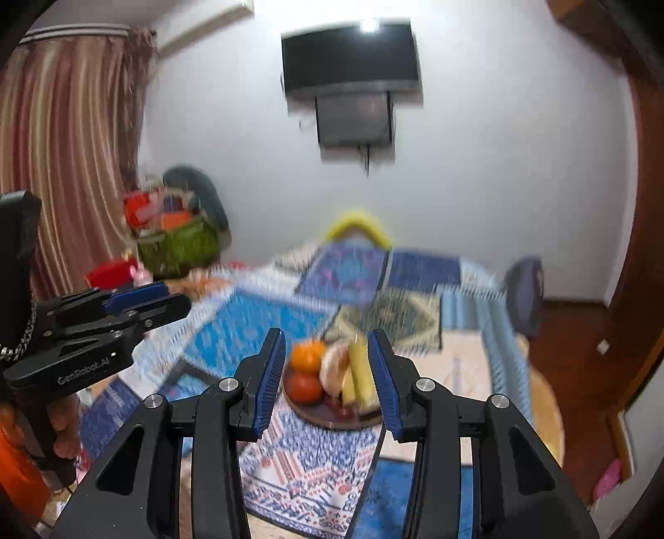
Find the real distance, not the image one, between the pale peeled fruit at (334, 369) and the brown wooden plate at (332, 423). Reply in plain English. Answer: Around 7.9 centimetres.
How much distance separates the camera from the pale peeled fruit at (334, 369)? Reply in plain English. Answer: 34.5 centimetres from the camera.
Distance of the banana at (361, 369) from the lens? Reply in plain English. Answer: Maybe 32.4 centimetres.
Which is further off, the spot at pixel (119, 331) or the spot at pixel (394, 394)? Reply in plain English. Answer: The spot at pixel (119, 331) is further.
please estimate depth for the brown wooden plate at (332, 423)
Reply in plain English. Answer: It's roughly 29.3 centimetres from the lens.
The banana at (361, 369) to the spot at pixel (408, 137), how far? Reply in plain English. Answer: I get 125.4 centimetres.
